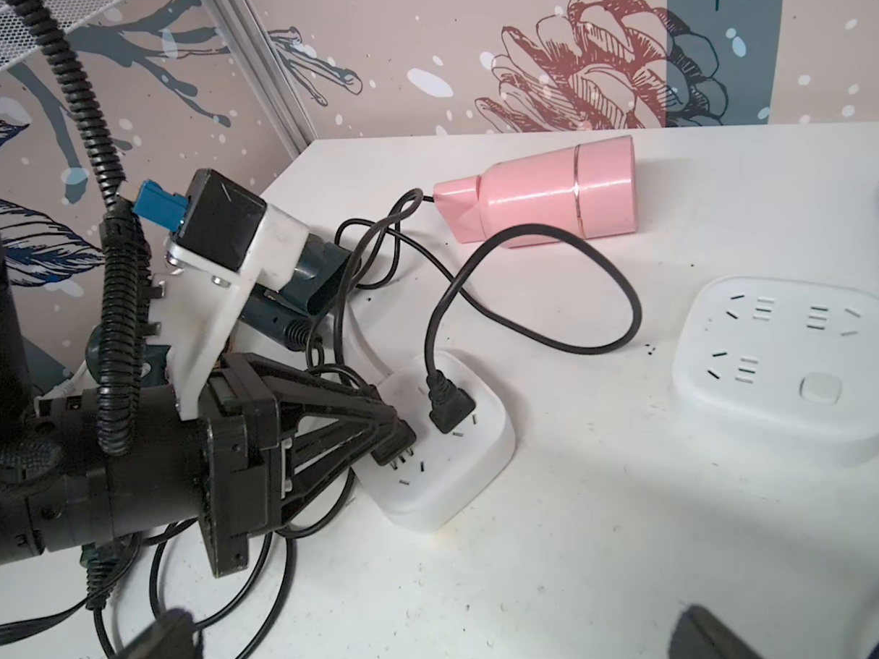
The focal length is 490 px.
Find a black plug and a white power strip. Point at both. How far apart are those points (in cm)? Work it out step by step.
Black plug: at (450, 400), depth: about 30.1 cm
White power strip: at (793, 351), depth: about 25.7 cm
Difference across the image: about 18.2 cm
Depth difference = 30.1 - 25.7 = 4.4 cm
Straight-line distance = sqrt(difference across the image^2 + depth difference^2) = sqrt(18.2^2 + 4.4^2) = 18.7 cm
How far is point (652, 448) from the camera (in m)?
0.283
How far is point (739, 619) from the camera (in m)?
0.222
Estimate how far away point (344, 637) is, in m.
0.279
